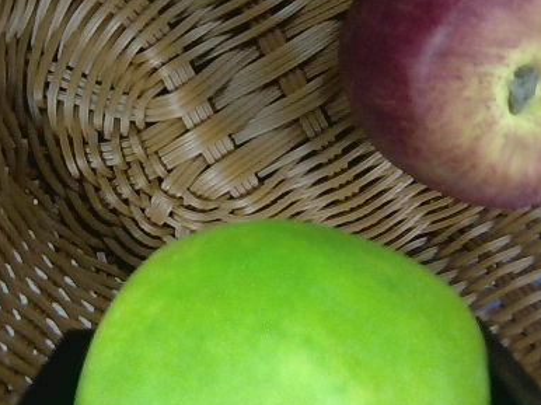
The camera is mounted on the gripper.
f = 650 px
[request] Say whether the apple at (498, 53) is left of the gripper. Reply YES or NO.
[reply] NO
[request] As viewed from the wrist camera, by how much is the apple at (498, 53) above or below the gripper's line?
[reply] In tool coordinates, the vertical delta from the gripper's pointing axis to the apple at (498, 53) is 7 cm up.
[request] What distance separates the apple at (498, 53) from the camera?
[reply] From where the picture was taken, the apple at (498, 53) is about 16 cm away.
